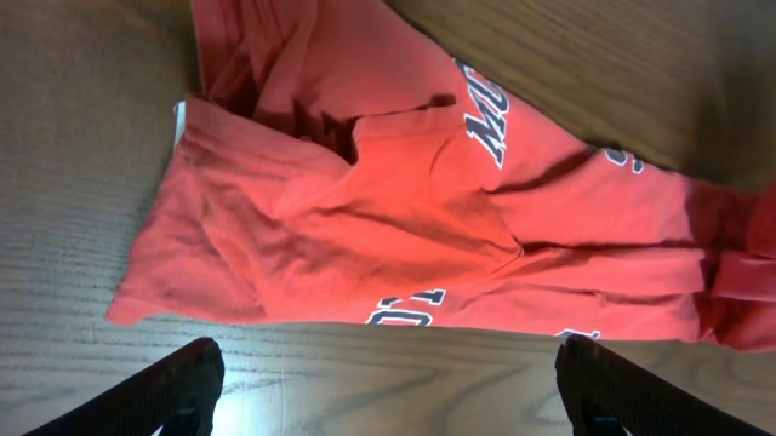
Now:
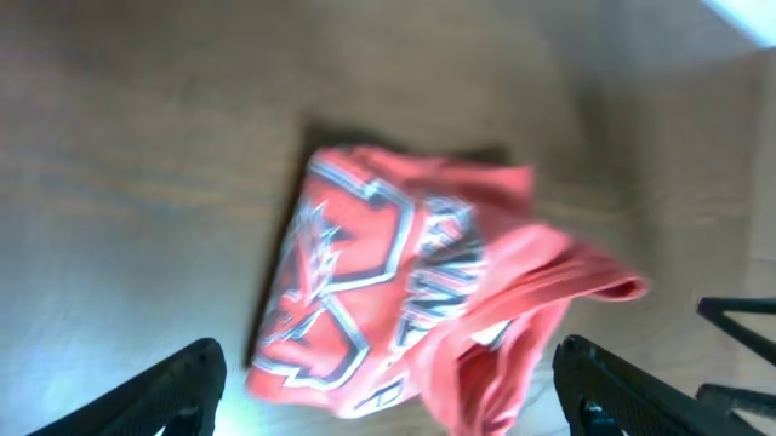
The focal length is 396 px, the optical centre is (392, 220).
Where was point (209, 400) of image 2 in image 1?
on the gripper
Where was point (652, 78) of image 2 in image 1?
out of view
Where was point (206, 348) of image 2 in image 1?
on the gripper
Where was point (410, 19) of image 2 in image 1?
out of view
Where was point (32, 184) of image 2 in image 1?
out of view
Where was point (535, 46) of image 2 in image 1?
out of view
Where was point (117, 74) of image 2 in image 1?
out of view
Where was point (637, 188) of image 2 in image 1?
[748, 159]
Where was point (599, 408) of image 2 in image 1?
on the gripper
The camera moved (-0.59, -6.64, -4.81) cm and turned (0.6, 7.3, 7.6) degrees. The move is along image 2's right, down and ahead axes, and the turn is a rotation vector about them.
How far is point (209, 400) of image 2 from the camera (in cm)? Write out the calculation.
Same point in image 1: it moves with the camera, so can't triangulate
Depth by eye ≈ 8.8 cm
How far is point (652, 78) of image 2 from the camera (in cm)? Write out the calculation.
Same point in image 1: out of view, so can't triangulate
Depth by eye ≈ 52.4 cm
